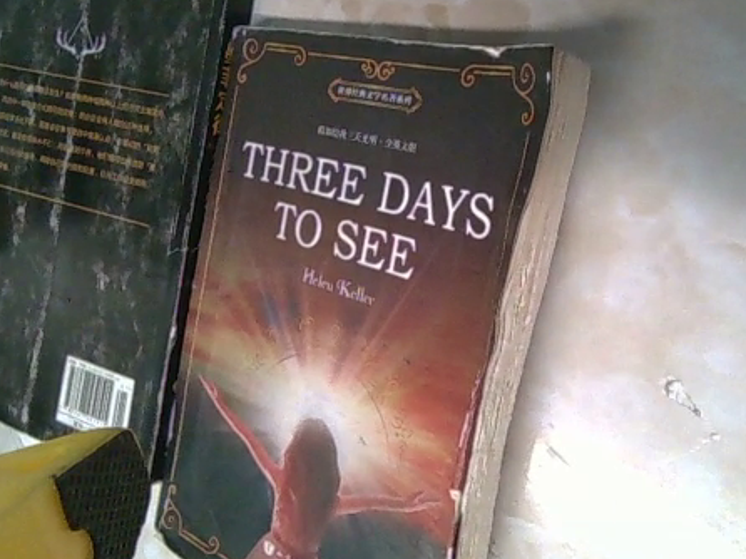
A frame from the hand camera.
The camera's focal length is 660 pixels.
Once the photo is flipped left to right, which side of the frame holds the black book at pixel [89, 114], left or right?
right
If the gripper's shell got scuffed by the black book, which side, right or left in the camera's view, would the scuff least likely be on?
right
